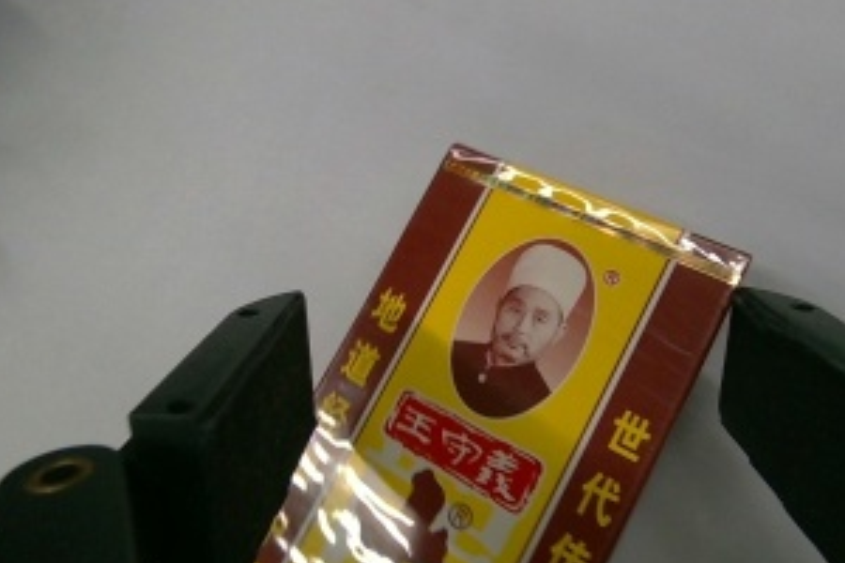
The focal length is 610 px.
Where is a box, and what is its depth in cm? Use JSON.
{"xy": [491, 482], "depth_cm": 9.9}
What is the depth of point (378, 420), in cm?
10.4
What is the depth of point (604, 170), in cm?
13.5
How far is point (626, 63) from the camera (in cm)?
14.0
